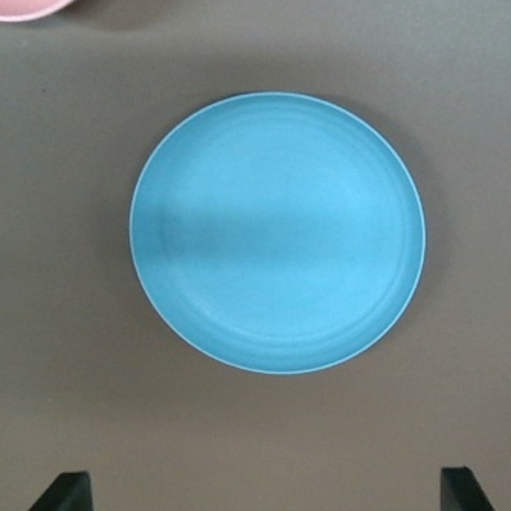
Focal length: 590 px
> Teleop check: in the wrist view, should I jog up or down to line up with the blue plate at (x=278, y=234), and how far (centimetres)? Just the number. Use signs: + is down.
-4.9
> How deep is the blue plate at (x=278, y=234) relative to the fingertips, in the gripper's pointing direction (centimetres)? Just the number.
26.4
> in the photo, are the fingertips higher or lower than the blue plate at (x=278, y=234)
lower
